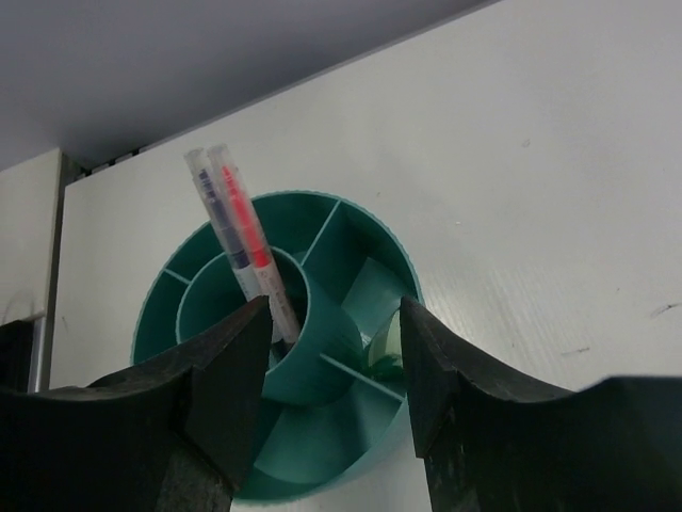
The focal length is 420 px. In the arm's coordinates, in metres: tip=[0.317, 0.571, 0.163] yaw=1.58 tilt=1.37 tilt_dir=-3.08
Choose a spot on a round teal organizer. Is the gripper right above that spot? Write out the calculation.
Round teal organizer: at (330, 421)
Spot straight below the gripper: (392, 380)
Offset right in the picture ≈ -0.031 m
Offset up in the picture ≈ -0.027 m
Picture right, in the arm's axes = (cos(yaw), sin(yaw)) = (cos(1.58), sin(1.58)) = (-0.009, 1.000)
Picture up, in the arm's axes = (-sin(yaw), cos(yaw)) = (-1.000, -0.009)
Move = offset right * picture right + offset up * picture up = -0.031 * (-0.009, 1.000) + (-0.027) * (-1.000, -0.009) = (0.027, -0.031) m
Goal = tip + move = (0.317, 0.571) + (0.027, -0.031) = (0.344, 0.540) m
Distance to move = sqrt(0.027^2 + (-0.031)^2) = 0.041 m
Lined up (within 0.02 m)? 0.041 >= 0.02, so no
